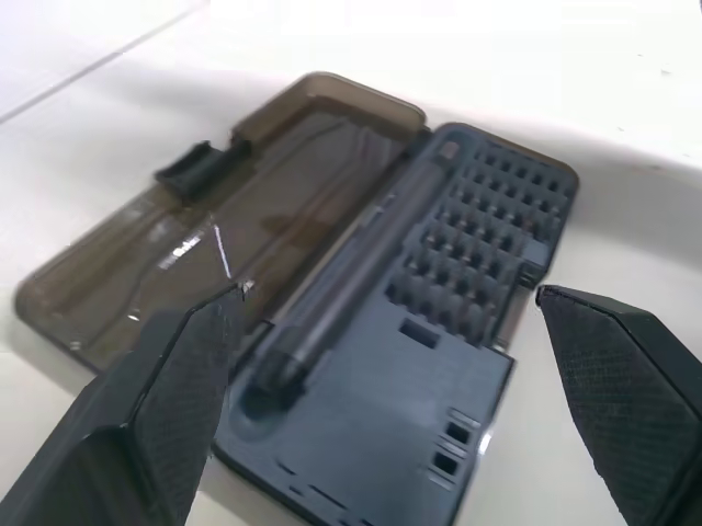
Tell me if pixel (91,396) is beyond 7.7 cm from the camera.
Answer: no
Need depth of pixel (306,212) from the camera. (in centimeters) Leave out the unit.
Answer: 20.6
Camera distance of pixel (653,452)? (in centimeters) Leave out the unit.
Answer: 6.4
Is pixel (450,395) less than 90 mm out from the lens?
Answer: no
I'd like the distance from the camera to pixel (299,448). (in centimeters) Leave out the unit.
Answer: 13.3
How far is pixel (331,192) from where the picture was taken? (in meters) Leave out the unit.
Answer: 0.215
